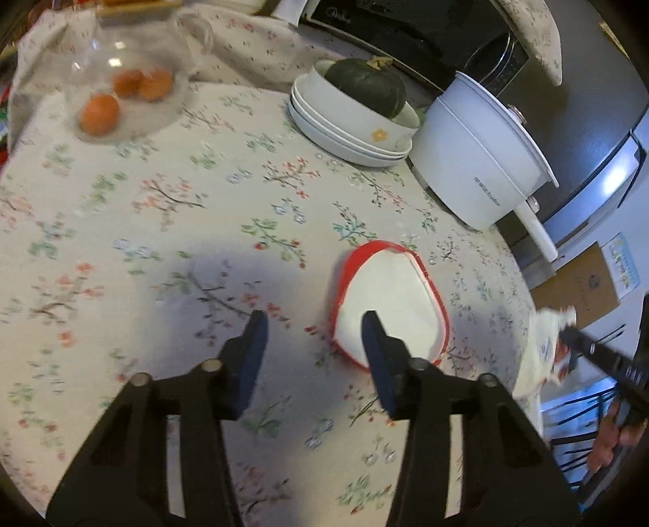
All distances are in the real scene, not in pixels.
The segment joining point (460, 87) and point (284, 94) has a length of 257 mm.
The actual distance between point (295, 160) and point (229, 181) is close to 78 mm.
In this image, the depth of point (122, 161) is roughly 147 mm.
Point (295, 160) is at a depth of 235 mm.
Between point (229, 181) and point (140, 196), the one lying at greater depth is point (229, 181).
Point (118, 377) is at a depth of 88 mm.
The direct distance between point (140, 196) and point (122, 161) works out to 45 mm.
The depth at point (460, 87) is 242 mm.
